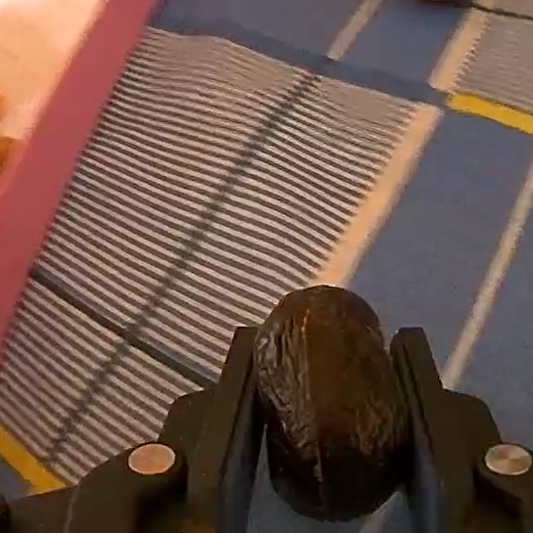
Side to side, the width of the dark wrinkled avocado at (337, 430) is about 0.024 m.
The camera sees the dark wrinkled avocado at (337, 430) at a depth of 0.090 m.
